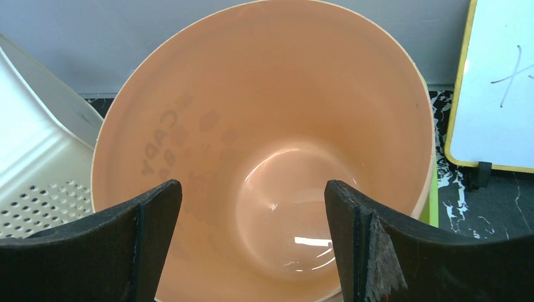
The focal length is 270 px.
Measured from the fingertips, the whiteboard at column 490, row 136 is 33 cm away.
With respect to the fingers, the plain orange bucket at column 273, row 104 is located on the right.
The scene depth at the plain orange bucket is 34 cm.
